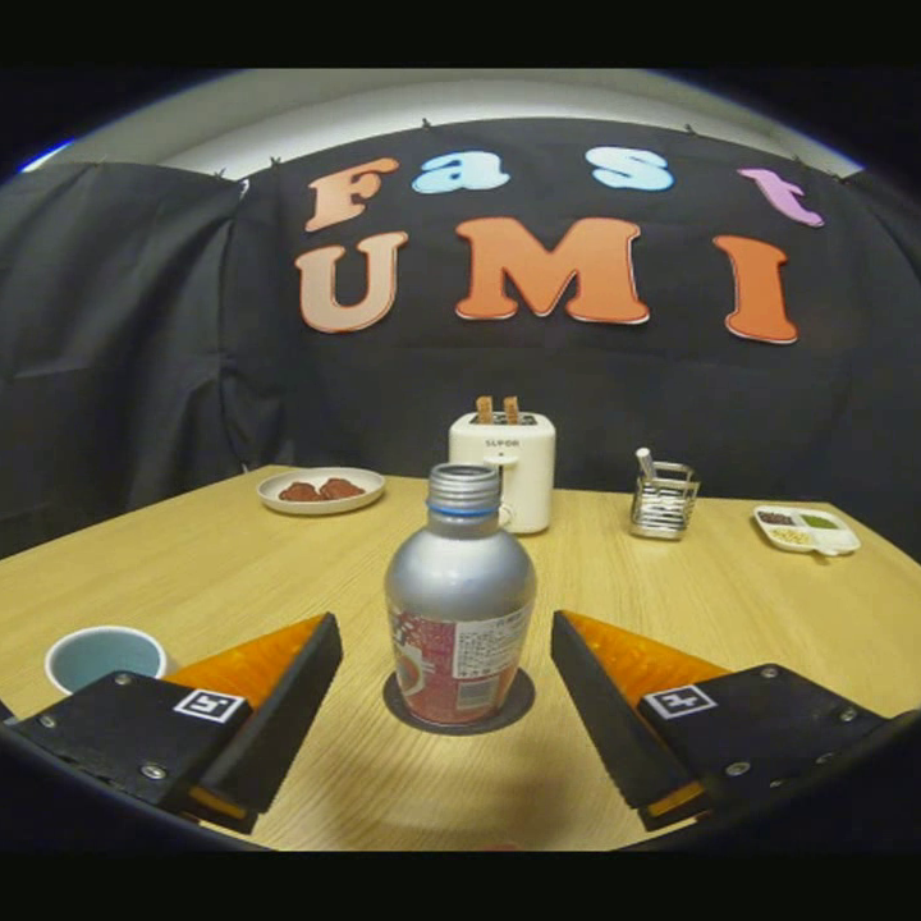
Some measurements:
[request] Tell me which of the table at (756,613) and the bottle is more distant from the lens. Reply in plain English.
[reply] Of the table and the bottle, the one farther from the camera is the table.
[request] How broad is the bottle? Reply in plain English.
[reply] From the image, the width of the bottle is estimated at 7.0 cm.
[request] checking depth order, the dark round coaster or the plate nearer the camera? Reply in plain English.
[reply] Depth-wise, of the dark round coaster and the plate, the nearer is the dark round coaster.
